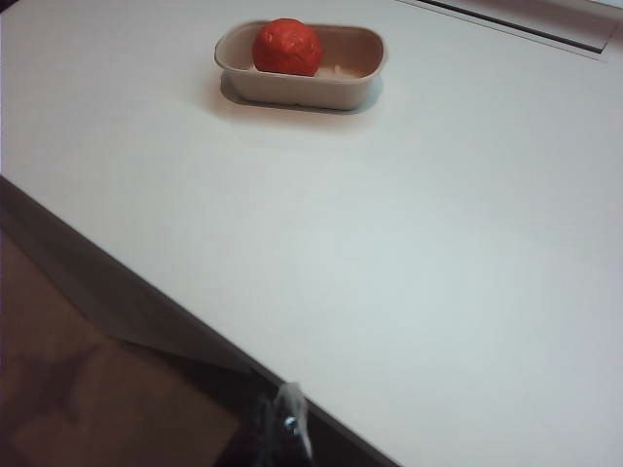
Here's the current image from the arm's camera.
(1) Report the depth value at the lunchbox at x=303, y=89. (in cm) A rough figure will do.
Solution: 48 cm.
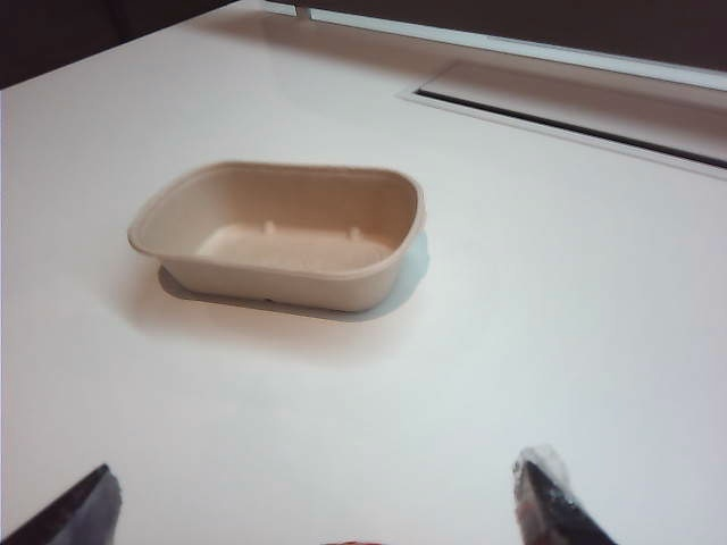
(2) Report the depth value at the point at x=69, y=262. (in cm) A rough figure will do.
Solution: 40 cm.
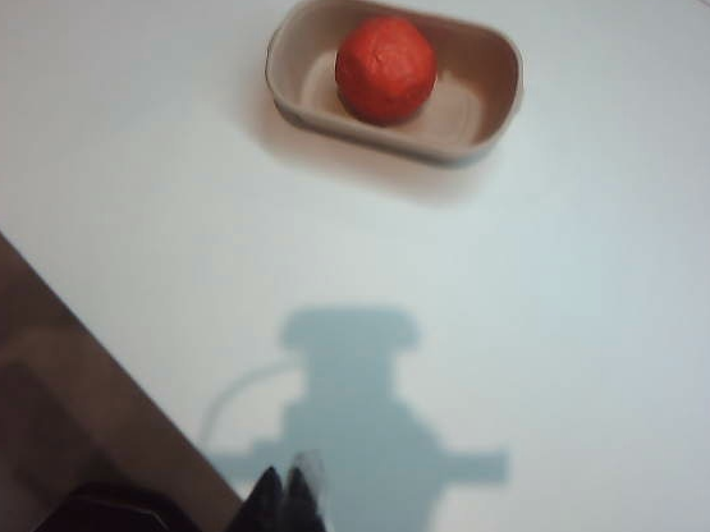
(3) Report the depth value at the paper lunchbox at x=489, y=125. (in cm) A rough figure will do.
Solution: 45 cm.
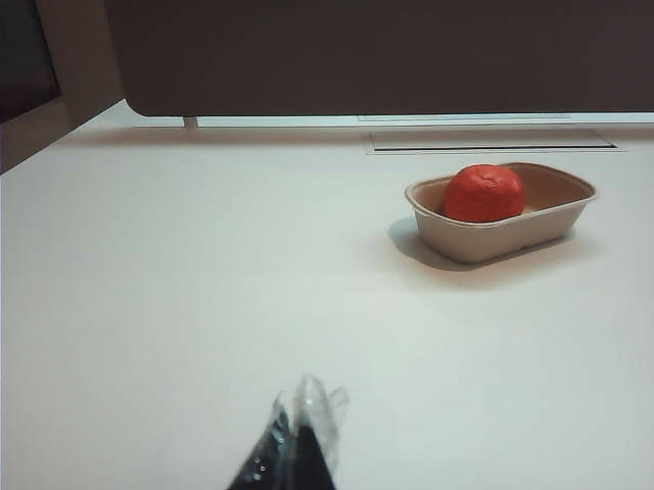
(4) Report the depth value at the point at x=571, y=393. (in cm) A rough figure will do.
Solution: 30 cm.
